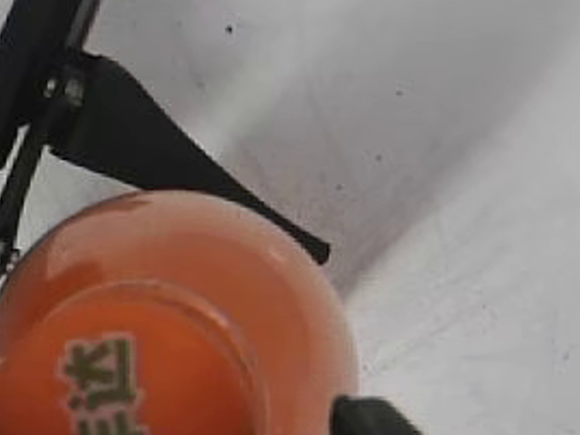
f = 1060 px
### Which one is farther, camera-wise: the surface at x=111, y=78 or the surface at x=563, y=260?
surface at x=563, y=260

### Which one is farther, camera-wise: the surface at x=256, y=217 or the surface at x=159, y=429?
surface at x=256, y=217

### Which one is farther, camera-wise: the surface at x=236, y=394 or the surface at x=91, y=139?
surface at x=91, y=139

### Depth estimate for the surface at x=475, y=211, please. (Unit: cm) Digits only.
34.9

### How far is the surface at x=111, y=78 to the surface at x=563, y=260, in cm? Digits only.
17.8

